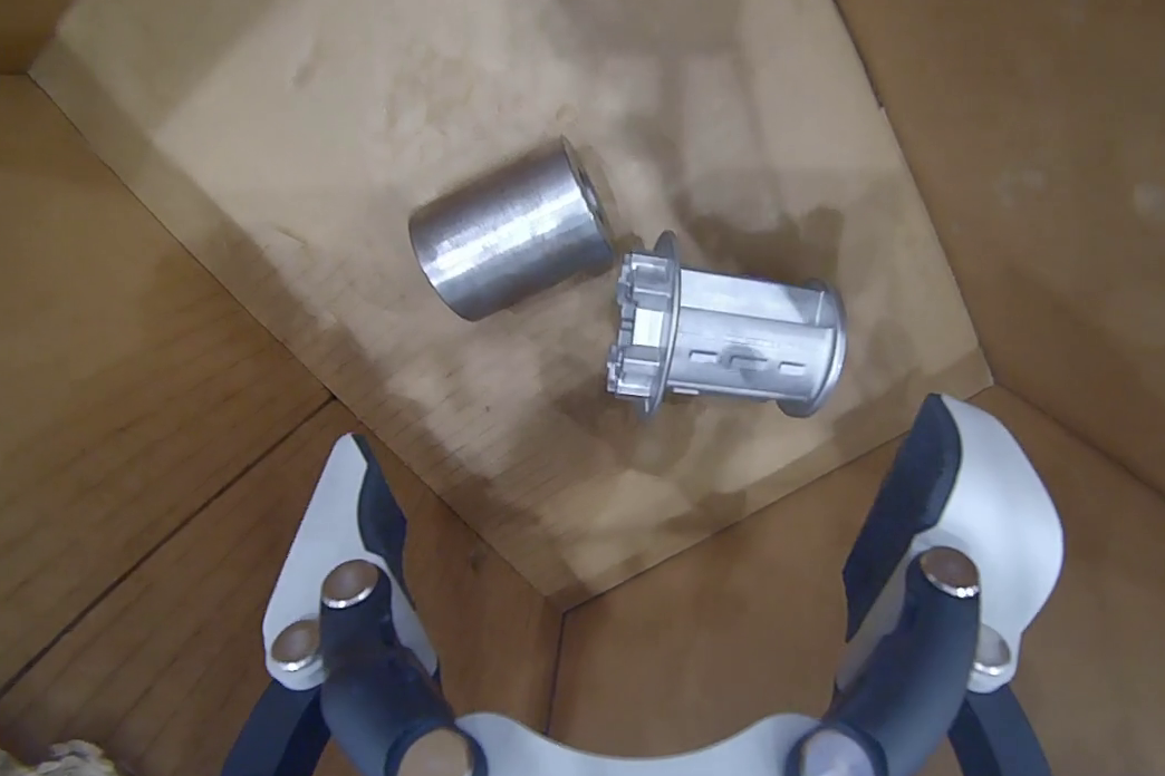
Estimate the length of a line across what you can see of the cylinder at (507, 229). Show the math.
Actual size ≈ 3.7 cm
Edges: (485, 175), (534, 294)
Size in the image = √((534 - 485)² + (294 - 175)²) = 129 px
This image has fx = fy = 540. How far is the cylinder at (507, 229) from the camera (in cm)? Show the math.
Depth = focal length · actual size / size in the image = 540 · 3.7 / 129 = 15.5 cm
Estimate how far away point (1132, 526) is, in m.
0.139
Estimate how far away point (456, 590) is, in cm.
21.2
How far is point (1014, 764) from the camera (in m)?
0.071
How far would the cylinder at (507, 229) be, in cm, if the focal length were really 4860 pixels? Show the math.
Depth = focal length · actual size / size in the image = 4860 · 3.7 / 129 = 139.4 cm
